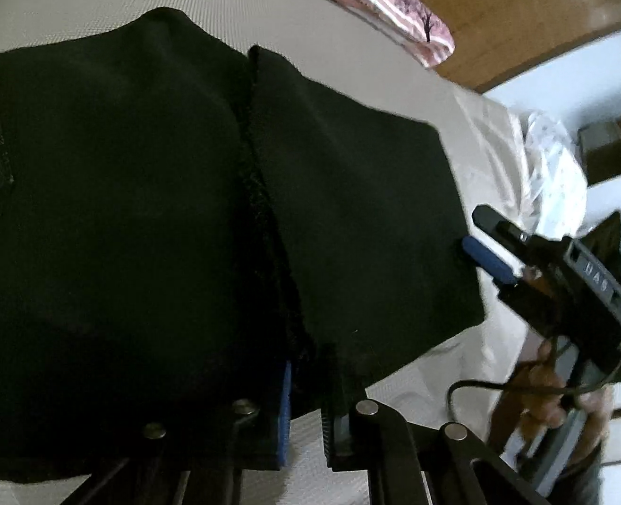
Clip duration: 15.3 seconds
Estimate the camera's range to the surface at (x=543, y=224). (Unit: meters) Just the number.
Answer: 0.777
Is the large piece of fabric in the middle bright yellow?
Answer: No, it's black.
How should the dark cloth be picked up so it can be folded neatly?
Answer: Grip it gently by an edge or corner and lift slowly so it doesn't bunch up.
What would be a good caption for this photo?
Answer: Two grippers work with a black garment laid out on a pale surface.
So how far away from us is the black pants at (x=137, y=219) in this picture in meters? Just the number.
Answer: 0.102
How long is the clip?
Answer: The clip is 15.3 seconds long.
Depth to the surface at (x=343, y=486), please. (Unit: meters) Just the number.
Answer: 0.138
